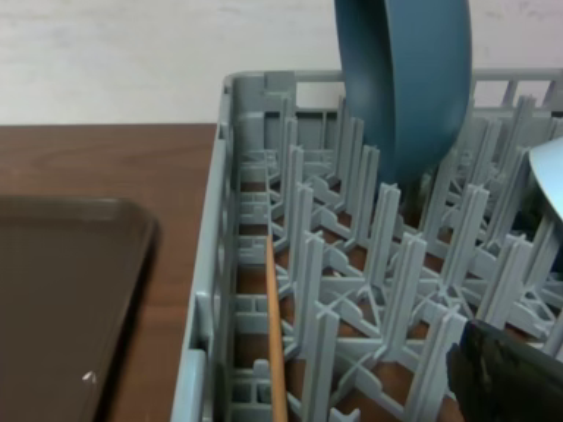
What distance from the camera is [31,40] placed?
0.533 metres

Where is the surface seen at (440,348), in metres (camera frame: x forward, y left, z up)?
(0.223, -0.069, -0.060)

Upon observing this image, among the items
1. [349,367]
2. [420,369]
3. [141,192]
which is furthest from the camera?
[141,192]

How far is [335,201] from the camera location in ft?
1.443

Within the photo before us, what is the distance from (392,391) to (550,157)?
0.179 meters

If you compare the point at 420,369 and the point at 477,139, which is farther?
the point at 477,139

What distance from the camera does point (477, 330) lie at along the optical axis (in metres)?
0.097

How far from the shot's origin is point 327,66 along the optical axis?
58.3 centimetres

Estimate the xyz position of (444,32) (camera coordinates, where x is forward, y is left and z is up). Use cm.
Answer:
(25.3, -8.3, 9.1)

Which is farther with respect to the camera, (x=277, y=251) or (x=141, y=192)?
(x=141, y=192)

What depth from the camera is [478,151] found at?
1.415 ft

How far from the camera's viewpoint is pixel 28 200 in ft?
1.359

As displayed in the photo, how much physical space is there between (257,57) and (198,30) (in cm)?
7.7

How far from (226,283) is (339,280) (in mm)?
99

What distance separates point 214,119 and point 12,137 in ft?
0.851

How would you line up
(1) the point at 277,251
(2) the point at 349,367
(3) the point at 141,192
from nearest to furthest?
(2) the point at 349,367, (1) the point at 277,251, (3) the point at 141,192

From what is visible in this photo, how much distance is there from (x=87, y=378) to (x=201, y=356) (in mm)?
141

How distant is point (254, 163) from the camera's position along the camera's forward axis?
48.8 centimetres

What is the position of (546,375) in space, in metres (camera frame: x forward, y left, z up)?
(0.080, -0.040, -0.025)

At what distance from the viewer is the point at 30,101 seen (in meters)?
0.574

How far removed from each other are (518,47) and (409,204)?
30.9cm

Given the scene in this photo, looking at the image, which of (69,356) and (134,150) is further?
(134,150)

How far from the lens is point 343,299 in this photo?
316mm
